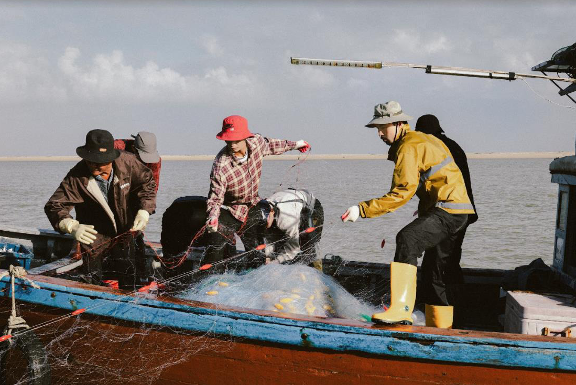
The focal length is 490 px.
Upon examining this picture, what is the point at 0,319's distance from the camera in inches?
176

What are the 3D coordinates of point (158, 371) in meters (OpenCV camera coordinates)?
(-1.06, 1.46, 4.02)

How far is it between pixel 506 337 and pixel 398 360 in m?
0.70

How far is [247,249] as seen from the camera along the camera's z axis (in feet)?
18.0

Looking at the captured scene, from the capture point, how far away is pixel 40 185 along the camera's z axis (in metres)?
35.3

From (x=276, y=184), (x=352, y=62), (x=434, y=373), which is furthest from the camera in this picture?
(x=276, y=184)

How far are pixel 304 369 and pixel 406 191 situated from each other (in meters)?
1.47

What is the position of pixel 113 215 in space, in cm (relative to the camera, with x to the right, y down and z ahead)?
(-169, 22, 478)

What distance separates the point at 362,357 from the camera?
3.40 m

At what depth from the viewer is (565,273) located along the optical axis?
14.2 feet

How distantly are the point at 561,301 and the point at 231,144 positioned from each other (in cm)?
310

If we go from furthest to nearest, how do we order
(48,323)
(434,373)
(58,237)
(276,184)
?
(276,184) → (58,237) → (48,323) → (434,373)

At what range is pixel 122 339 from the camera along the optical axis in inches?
157

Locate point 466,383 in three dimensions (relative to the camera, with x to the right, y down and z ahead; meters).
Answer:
(1.18, 1.26, 3.24)

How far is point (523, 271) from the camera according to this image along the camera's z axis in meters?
4.58

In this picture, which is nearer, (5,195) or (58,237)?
(58,237)

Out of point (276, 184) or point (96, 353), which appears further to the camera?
point (276, 184)

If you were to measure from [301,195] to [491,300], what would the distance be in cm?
230

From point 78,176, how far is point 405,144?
9.56 feet

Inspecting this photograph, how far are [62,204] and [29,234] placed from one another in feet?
9.11

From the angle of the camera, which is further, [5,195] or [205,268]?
[5,195]

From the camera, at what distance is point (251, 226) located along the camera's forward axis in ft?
17.1

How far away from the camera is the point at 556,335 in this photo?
3530 mm
